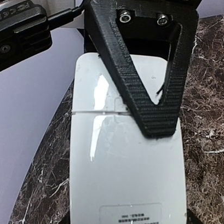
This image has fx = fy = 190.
Give the depth of the battery cover near column 114, row 87 relative to the camera. About 8.9 cm.
Would you say point column 19, row 160 lies more than 100 cm from where the camera is? Yes or no? No.
What's the additional depth of point column 36, row 82 compared with point column 167, row 26? 56.4 cm behind.
Range to point column 187, row 109? It's roughly 36.9 cm from the lens.
depth from camera for point column 181, row 96 I'd say 8.6 cm.
